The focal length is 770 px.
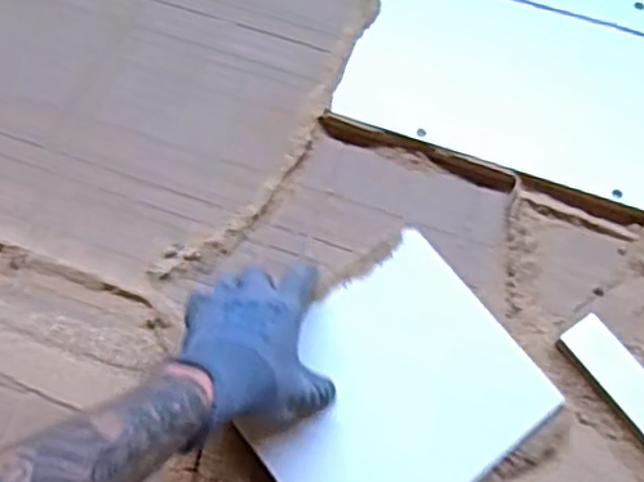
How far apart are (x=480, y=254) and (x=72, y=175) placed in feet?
1.348

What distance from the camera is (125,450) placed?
445 mm

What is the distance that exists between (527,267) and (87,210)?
429mm

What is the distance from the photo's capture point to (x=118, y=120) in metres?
0.807

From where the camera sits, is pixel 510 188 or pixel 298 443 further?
pixel 510 188

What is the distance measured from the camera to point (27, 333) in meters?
0.680

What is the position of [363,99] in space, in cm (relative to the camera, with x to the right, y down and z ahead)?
(4.3, -15.0, 80.3)

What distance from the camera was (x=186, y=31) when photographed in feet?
2.821

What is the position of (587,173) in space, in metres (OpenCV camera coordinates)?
(0.266, -0.069, 0.777)

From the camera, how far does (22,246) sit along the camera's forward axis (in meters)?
0.711

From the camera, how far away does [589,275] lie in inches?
29.30

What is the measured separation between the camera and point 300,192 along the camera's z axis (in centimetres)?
75.6

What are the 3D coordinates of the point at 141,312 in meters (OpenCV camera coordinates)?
(-0.164, 0.064, 0.692)

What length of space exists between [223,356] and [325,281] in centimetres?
17.5

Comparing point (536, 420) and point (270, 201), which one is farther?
point (270, 201)

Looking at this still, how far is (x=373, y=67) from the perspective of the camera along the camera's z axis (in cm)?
82.4

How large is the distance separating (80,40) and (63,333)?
0.347 m

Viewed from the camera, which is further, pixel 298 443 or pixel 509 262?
pixel 509 262

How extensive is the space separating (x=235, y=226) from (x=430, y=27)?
32.9 cm

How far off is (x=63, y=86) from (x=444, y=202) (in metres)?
0.425

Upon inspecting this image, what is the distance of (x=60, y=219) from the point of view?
735 mm
